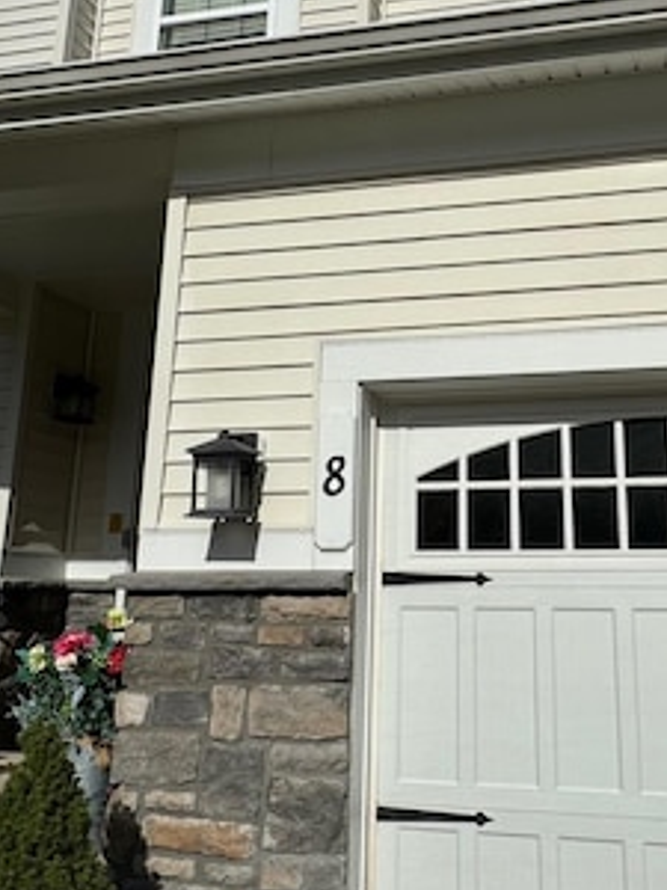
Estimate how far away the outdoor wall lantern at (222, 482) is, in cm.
322.1
